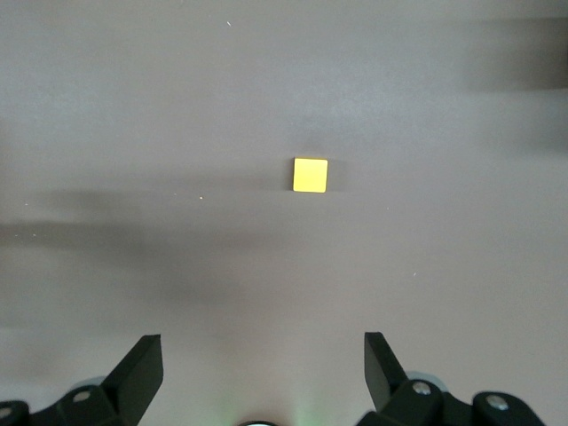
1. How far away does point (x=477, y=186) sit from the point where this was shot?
Around 563 millimetres
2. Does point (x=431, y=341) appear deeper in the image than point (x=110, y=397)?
Yes
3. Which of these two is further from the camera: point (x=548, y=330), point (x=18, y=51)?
Point (x=548, y=330)
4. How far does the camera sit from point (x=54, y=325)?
Around 652 millimetres
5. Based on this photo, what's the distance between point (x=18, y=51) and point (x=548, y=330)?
Around 1017 millimetres
